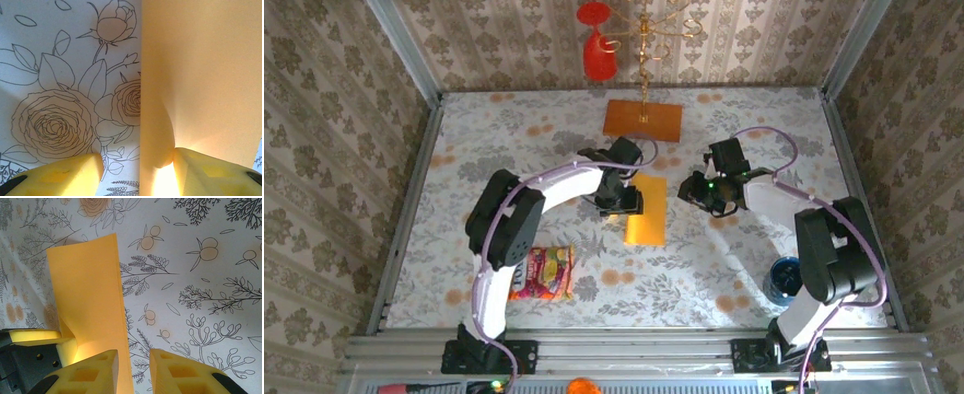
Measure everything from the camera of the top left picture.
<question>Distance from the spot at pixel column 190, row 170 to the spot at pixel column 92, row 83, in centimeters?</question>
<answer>about 5.8 cm</answer>
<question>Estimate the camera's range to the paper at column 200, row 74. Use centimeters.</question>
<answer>about 8.6 cm</answer>
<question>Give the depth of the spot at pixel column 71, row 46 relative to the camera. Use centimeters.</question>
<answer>about 6.8 cm</answer>
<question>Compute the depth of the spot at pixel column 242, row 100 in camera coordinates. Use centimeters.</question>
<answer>about 10.0 cm</answer>
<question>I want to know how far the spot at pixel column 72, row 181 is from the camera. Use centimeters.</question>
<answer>about 6.0 cm</answer>
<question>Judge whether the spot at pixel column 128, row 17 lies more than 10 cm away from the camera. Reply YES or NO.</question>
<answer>NO</answer>
